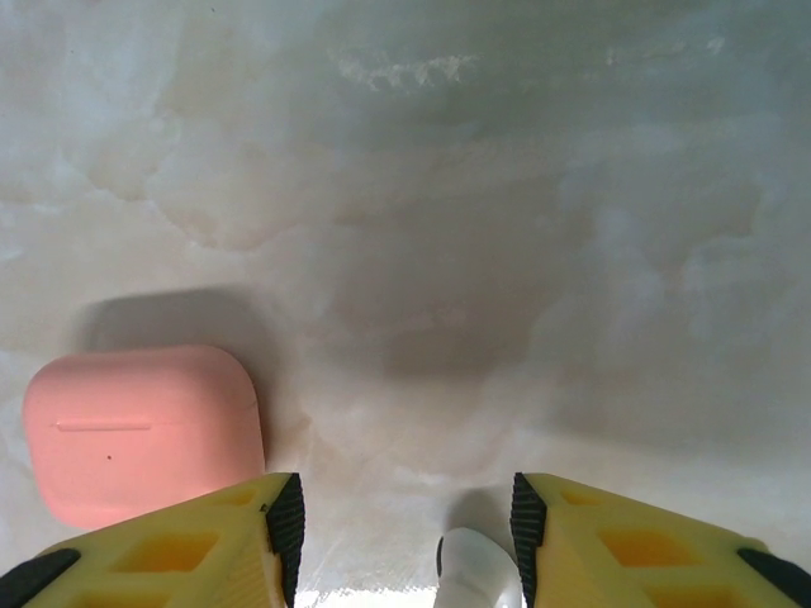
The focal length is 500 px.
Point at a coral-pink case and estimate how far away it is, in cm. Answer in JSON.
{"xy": [136, 431], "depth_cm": 10.9}
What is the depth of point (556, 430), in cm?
10.8
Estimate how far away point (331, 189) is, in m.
0.11
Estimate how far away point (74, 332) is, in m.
0.14
